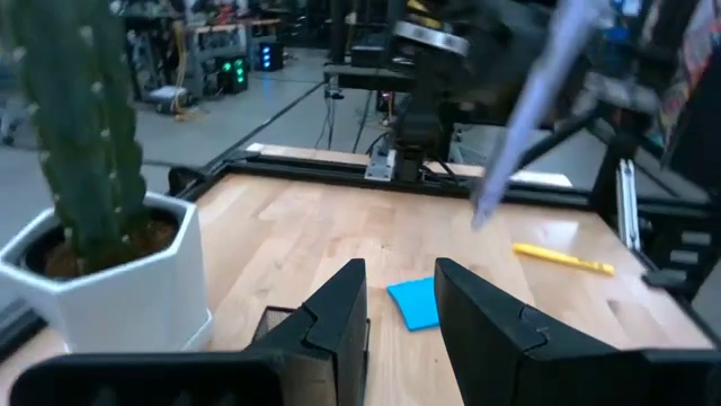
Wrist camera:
Q: To point the jaws dead-on at the pale purple pen near (530, 107), how much should they move horizontally and vertically in the gripper frame?
A: Move 7.1 cm right and 4.0 cm up to align with the pale purple pen near (530, 107).
Q: How far forward until the jaws are level with the pale purple pen near (530, 107)?
A: Around 8.6 cm forward.
